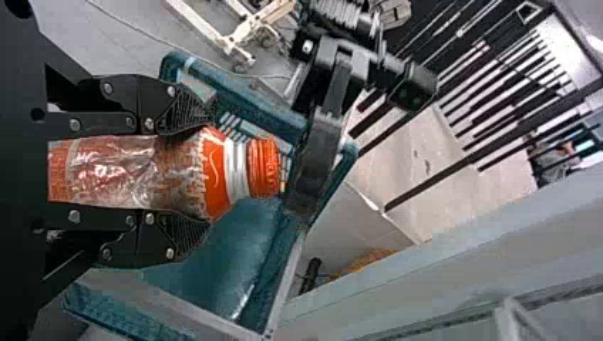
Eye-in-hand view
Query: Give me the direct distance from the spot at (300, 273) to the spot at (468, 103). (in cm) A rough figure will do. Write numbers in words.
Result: Three hundred thirty-three centimetres
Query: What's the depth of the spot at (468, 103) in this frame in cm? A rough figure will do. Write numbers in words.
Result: Three hundred eighty-five centimetres
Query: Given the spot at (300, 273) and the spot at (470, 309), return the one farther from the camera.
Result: The spot at (300, 273)
